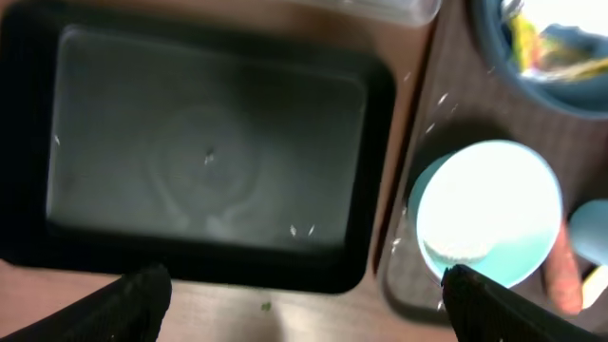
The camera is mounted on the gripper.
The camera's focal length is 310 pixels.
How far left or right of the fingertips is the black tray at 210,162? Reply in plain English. Estimate: 3.1 inches left.
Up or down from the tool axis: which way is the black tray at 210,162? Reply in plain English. It's down.
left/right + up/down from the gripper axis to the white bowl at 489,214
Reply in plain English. You'd move 6.8 inches right and 3.6 inches down.
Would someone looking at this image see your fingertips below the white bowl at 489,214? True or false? True.
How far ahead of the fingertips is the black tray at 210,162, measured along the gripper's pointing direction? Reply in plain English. 6.3 inches from the fingertips.
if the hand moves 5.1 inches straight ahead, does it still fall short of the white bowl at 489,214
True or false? true
